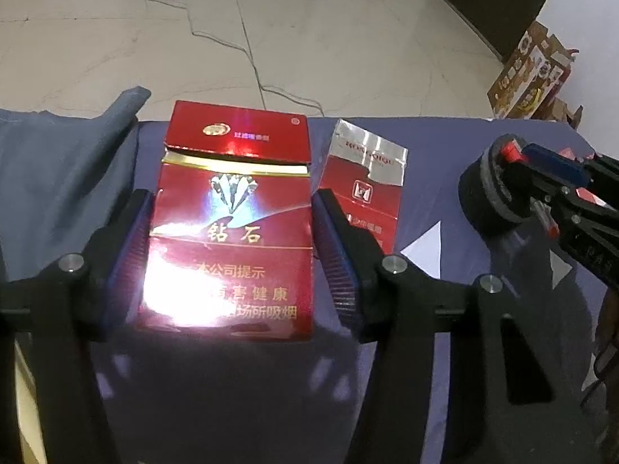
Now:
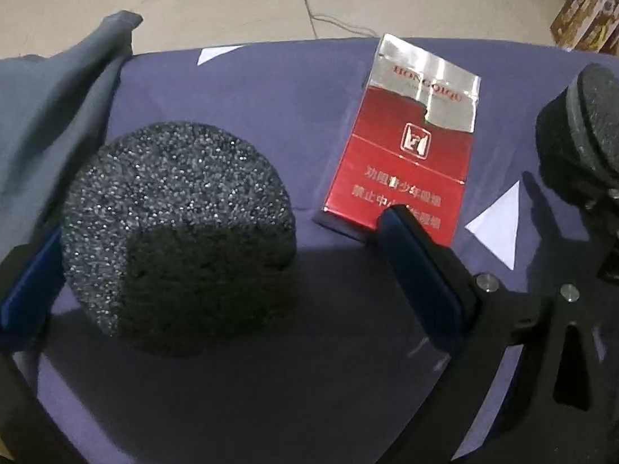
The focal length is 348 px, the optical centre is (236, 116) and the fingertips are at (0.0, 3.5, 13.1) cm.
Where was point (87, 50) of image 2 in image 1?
[116, 118]
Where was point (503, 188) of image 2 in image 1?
[428, 225]
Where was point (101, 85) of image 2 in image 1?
[129, 147]
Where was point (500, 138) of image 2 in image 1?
[424, 190]
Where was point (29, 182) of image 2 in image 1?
[79, 218]
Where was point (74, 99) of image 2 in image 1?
[108, 156]
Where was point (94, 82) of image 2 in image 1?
[122, 144]
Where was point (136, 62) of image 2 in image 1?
[148, 129]
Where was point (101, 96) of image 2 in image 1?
[130, 156]
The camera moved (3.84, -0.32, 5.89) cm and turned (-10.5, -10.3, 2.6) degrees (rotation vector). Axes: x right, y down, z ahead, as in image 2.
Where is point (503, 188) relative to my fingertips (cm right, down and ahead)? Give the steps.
Match in image 1: (428, 225)
Lens distortion: too large to triangulate
Depth ≈ 17.2 cm
Right of the camera ≈ 17.3 cm
Down from the camera ≈ 4.7 cm
Offset = (right, down, depth) - fingertips = (17.3, 4.7, 17.2) - (0.0, 3.5, 13.1) = (17.3, 1.2, 4.1) cm
Is that point where the fingertips would close? no
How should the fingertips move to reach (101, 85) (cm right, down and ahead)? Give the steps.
Match in image 1: (129, 147)
Lens distortion: small
Without the rotation = (129, 147) rotated by (10.5, 10.3, -2.6) degrees = (195, 86)
Shift in x = 195 - 101 = 94 px
Pixels from centre = 195 - 236 = -41 px
Depth = (focal length × move right - pixels from centre × move ahead) / shift = (348 × 3.84 - (-41) × 5.89) / 94 = (1336.32 - (-241.49)) / 94 = 1577.81 / 94 = 16.8 cm
Right of the camera ≈ -6.9 cm
Down from the camera ≈ -1.6 cm
Offset = (right, down, depth) - fingertips = (-6.9, -1.6, 16.8) - (0.0, 3.5, 13.1) = (-6.9, -5.1, 3.7) cm
Is that point where the fingertips would close? no
